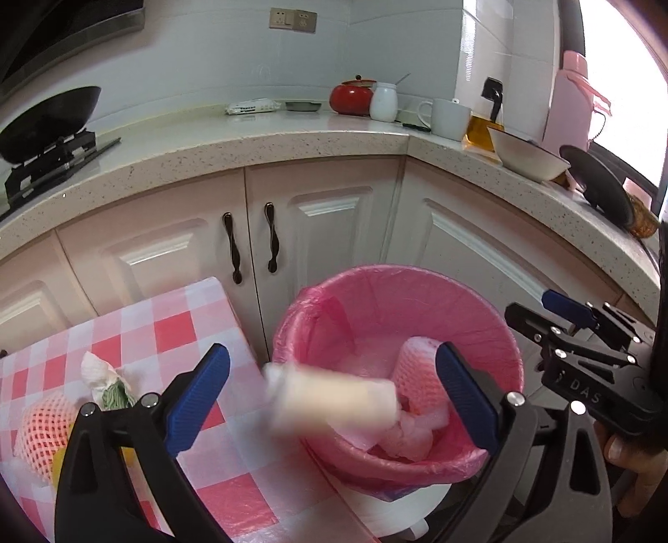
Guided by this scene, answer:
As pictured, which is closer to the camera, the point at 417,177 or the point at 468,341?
the point at 468,341

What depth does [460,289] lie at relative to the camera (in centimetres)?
28.1

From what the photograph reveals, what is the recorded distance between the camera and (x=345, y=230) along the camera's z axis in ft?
1.581

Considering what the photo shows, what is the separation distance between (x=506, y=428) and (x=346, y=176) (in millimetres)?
412

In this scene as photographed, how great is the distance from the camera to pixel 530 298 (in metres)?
0.302

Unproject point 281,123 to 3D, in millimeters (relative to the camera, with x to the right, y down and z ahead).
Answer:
(-88, -261, 383)

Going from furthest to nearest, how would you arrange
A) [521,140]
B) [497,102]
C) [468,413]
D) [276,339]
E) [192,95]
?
[192,95]
[497,102]
[521,140]
[276,339]
[468,413]

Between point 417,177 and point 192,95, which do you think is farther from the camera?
point 192,95

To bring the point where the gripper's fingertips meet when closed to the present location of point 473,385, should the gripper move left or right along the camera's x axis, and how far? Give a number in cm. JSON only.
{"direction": "right", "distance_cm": 5.1}

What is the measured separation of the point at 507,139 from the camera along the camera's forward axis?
25.3cm

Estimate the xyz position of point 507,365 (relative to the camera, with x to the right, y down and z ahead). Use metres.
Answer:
(0.180, 0.093, 0.209)

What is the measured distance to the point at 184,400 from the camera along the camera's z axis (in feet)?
0.227

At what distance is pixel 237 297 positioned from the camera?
0.429 m

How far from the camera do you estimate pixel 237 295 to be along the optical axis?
427 millimetres

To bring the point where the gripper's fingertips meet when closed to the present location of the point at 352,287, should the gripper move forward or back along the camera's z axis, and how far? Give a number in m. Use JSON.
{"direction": "forward", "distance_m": 0.163}

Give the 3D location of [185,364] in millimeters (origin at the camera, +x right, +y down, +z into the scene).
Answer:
(-167, 101, 246)

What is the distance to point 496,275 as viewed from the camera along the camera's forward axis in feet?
1.154

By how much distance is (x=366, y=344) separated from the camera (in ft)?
1.150

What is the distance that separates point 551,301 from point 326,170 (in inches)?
13.72

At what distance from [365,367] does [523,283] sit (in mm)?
269

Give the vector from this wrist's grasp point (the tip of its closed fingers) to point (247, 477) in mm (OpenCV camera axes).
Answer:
(-75, 143, 34)

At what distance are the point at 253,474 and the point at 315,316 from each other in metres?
0.169

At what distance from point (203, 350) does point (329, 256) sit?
0.302 metres

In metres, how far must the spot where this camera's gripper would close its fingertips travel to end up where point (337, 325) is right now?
0.187

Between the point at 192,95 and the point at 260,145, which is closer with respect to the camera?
the point at 260,145

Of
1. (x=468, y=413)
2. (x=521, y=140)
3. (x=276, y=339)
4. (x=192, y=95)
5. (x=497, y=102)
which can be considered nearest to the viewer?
(x=468, y=413)

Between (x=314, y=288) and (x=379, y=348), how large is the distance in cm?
15.4
